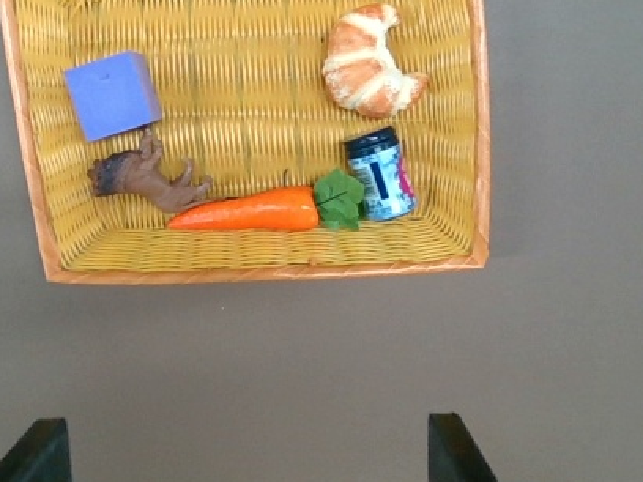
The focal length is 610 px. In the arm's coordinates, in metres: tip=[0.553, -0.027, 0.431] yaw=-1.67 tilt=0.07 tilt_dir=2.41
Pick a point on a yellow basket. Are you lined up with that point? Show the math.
Yellow basket: at (241, 103)
Spot straight below the gripper: (293, 194)
Gap right in the image ≈ -0.047 m
Gap up in the image ≈ 0.082 m
Image right, in the arm's axes = (cos(yaw), sin(yaw)) = (cos(-1.67), sin(-1.67)) = (-0.099, -0.995)
Image up, in the arm's axes = (-sin(yaw), cos(yaw)) = (0.995, -0.099)
Move = gap right × image right + gap up × image up = -0.047 × (-0.099, -0.995) + 0.082 × (0.995, -0.099) = (0.086, 0.039) m
New position = tip + move = (0.553, -0.027) + (0.086, 0.039) = (0.639, 0.012) m
Distance to move = √(0.086² + 0.039²) = 0.094 m
Lined up (within 0.02 m)? 0.094 ≥ 0.02, so no
